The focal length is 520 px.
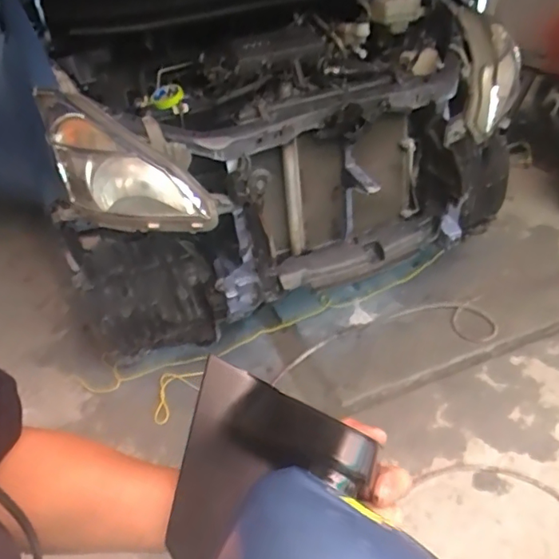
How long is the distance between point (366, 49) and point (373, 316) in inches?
37.56

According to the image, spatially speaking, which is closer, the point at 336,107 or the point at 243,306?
the point at 336,107

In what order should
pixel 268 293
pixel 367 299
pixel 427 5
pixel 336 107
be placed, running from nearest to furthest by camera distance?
pixel 336 107, pixel 268 293, pixel 427 5, pixel 367 299

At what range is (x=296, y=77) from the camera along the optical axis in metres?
1.530

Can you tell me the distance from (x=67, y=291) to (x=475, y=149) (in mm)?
1659

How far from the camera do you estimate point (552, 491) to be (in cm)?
139.6

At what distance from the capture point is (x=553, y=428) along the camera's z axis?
154.0cm

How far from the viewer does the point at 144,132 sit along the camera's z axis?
1273mm

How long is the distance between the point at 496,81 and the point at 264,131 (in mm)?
803

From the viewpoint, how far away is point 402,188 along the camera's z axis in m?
1.543

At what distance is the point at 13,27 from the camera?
144.1 cm

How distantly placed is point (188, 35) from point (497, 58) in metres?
0.914

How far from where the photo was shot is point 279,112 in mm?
1405

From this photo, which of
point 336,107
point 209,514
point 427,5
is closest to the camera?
point 209,514

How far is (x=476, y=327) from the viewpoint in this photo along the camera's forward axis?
6.104 feet

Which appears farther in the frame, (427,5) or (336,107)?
(427,5)

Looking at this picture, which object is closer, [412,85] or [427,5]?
[412,85]

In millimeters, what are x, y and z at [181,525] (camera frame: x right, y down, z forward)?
(-66, 165, 351)

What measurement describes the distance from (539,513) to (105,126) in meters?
1.475

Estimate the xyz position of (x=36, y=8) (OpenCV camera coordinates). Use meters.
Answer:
(-0.620, -0.692, 1.332)

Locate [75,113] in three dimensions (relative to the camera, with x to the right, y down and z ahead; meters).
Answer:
(-0.471, -0.382, 1.204)

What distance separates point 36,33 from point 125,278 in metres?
0.694

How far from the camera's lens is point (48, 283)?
7.020 feet
